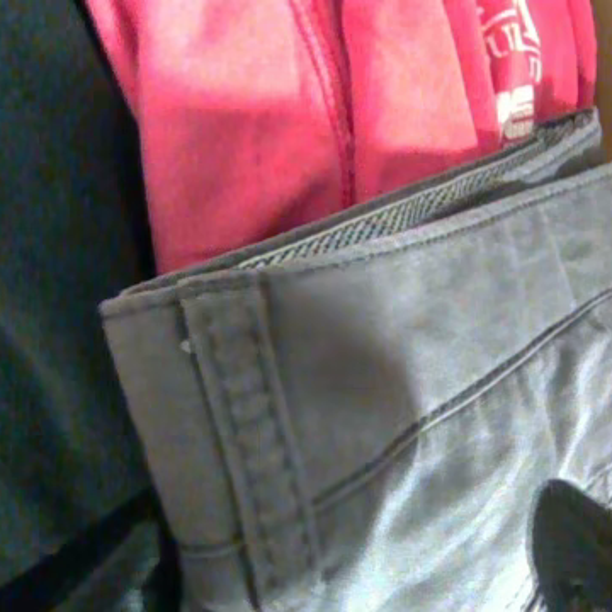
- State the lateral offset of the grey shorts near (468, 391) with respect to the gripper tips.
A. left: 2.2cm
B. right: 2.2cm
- B
